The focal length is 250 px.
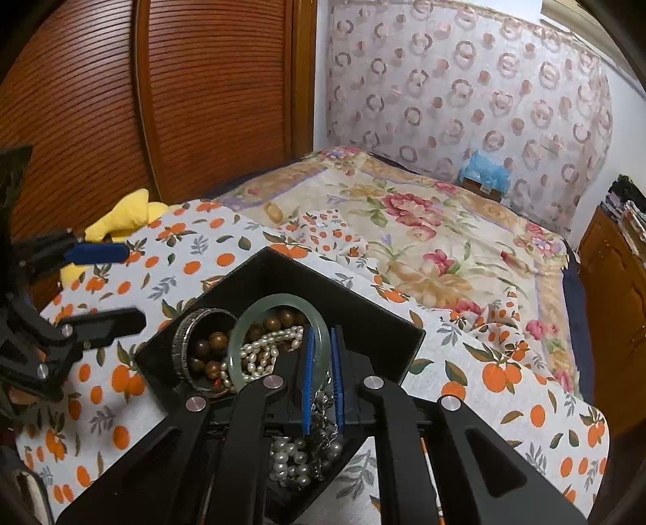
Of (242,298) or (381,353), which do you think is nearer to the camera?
(381,353)

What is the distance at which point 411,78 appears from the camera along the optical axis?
131.7 cm

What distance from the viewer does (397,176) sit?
1132 mm

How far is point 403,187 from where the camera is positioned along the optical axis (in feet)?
3.47

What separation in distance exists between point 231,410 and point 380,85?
2093mm

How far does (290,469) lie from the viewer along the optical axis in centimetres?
10.8

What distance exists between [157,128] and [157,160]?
11.7 cm

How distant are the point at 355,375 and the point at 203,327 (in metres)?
0.12

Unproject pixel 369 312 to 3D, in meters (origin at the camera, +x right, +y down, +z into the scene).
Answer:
(0.029, 0.024, 0.147)

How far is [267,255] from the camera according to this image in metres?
0.18

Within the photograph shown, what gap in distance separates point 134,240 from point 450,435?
40.2cm

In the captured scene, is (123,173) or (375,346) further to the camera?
(123,173)

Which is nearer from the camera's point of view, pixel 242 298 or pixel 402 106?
pixel 242 298

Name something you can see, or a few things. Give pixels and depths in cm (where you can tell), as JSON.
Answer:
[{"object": "black box", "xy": [343, 301], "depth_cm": 15.7}, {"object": "dark metal bangle", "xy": [184, 347]}, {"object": "pale green bangle", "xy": [279, 335]}]

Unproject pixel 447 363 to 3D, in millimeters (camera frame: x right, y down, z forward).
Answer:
(101, 73, 171)

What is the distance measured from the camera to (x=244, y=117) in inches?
34.25

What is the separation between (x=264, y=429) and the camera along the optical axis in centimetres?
6.2

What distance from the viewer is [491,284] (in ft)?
2.02
